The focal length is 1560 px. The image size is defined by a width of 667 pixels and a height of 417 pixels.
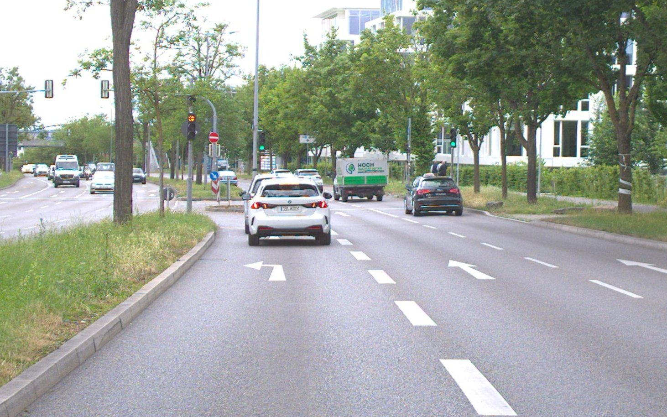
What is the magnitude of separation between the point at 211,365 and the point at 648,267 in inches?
575

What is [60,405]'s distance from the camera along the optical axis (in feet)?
34.4

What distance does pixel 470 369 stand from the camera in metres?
12.6

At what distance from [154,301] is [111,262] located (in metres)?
4.48

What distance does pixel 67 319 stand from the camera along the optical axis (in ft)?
47.6

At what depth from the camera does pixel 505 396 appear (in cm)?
1104

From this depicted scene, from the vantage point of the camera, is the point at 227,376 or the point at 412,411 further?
the point at 227,376

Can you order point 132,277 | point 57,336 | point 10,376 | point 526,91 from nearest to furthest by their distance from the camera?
point 10,376 → point 57,336 → point 132,277 → point 526,91

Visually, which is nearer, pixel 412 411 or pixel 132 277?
pixel 412 411

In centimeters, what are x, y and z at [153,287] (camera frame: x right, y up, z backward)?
(-228, -100, -1986)

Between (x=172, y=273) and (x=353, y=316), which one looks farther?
(x=172, y=273)

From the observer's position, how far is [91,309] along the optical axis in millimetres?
15832

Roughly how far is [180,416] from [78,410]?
2.57 feet

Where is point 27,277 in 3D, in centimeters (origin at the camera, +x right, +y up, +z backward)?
(-328, -73, -1676)

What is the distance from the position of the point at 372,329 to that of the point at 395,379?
4.06 m

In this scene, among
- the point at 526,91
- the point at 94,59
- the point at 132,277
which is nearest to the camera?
the point at 132,277

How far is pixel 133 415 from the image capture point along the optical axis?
10.1 meters

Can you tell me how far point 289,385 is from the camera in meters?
11.5

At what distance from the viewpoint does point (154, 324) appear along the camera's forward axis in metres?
16.3

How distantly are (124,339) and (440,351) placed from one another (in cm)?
301

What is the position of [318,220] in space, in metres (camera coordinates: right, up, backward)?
(-0.32, -0.25, -33.49)

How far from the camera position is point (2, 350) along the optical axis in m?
11.5

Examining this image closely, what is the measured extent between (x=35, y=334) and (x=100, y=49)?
30708 millimetres
